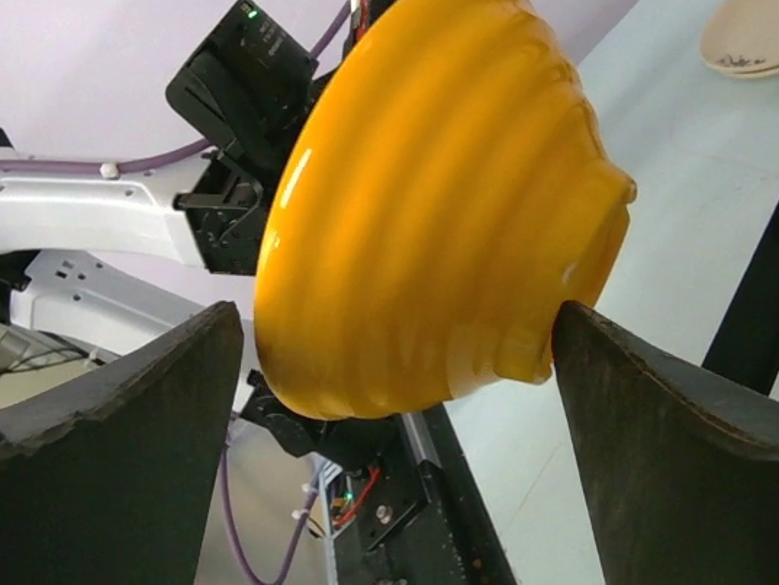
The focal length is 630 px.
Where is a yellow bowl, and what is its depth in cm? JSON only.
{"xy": [448, 218], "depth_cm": 12.3}
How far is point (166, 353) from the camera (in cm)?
10.6
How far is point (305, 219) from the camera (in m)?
0.12
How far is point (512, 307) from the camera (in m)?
0.13
